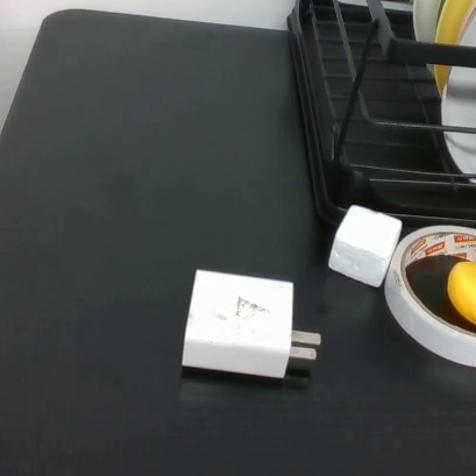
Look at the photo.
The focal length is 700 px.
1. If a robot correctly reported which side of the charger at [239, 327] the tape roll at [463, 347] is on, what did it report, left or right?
Right.
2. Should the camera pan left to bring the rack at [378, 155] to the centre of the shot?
No.
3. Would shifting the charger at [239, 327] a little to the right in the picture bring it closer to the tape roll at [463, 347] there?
Yes.
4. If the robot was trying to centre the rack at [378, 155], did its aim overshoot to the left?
Yes.
